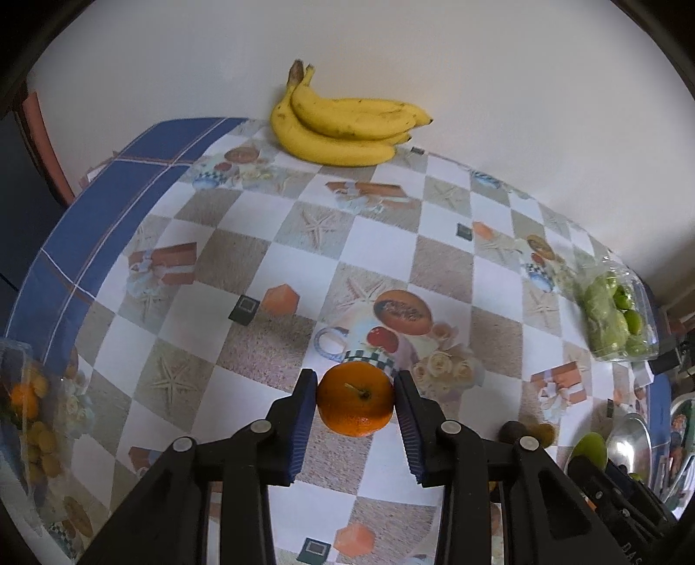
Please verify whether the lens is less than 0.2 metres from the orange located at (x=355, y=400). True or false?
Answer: True.
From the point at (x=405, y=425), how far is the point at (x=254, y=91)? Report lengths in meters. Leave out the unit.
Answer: 0.499
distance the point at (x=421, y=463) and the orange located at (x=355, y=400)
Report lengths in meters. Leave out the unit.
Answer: 0.045
